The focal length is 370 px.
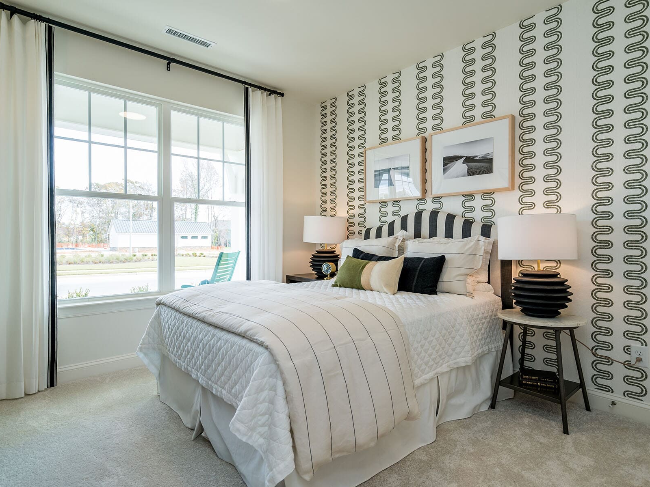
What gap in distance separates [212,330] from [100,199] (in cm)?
206

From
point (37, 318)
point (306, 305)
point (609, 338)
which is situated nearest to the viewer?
point (306, 305)

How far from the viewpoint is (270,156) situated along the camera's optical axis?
4.02m

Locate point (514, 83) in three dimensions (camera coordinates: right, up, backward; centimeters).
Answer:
(143, 121, -276)

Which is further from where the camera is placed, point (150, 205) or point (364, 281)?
point (150, 205)

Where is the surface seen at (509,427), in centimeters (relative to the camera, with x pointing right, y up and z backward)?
(106, -105, -210)

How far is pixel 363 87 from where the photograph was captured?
13.0 feet

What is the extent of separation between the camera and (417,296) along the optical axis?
98.0 inches

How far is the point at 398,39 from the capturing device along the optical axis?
3.03m

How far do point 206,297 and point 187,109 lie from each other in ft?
7.38

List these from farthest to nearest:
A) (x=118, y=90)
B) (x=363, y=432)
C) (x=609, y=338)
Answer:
(x=118, y=90), (x=609, y=338), (x=363, y=432)

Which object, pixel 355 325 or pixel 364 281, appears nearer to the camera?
pixel 355 325

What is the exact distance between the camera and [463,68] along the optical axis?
10.1ft

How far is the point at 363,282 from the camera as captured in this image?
2748 millimetres

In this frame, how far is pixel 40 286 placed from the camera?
2753 millimetres

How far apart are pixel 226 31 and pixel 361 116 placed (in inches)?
62.1

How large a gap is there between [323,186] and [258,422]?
3.35 meters

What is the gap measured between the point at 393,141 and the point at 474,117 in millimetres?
833

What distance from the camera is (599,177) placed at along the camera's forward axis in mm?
2351

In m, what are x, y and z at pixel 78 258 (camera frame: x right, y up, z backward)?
(-2.00, -0.12, -3.10)

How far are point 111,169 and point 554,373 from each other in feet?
12.3

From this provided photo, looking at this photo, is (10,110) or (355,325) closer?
(355,325)

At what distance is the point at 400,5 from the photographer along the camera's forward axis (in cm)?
259
